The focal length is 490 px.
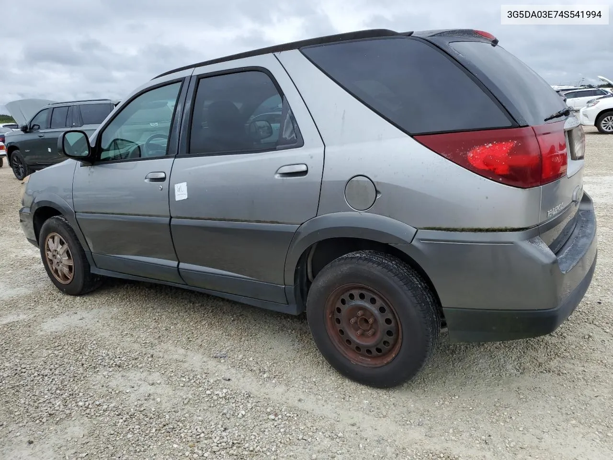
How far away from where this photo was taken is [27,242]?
20.5ft

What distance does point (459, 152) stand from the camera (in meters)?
2.14

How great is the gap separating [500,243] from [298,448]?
1.27 metres

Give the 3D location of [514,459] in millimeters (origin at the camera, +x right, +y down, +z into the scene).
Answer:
(878, 971, 2064)

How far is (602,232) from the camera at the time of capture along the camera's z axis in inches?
209

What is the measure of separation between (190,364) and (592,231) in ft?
8.03

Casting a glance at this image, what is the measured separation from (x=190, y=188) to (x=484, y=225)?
5.83 feet

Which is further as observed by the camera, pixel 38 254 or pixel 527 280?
pixel 38 254

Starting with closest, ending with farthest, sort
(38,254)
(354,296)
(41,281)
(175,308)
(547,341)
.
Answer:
(354,296), (547,341), (175,308), (41,281), (38,254)

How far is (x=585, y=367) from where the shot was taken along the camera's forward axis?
2.72 metres

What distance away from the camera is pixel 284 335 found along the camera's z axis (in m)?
3.30

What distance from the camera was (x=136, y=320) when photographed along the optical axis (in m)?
3.63

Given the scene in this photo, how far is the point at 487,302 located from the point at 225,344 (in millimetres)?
1724

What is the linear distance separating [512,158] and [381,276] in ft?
2.59

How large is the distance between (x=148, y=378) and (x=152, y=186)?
124cm

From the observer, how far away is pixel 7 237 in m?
6.54

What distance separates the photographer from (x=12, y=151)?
496 inches

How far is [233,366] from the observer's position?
9.57ft

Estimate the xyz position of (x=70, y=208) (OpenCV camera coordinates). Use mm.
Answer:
(-1864, -168, 3852)

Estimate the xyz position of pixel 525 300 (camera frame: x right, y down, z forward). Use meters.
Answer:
(0.97, 0.31, 2.16)

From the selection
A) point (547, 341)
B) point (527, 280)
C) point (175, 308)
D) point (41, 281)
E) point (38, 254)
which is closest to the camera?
point (527, 280)

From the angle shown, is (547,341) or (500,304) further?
(547,341)
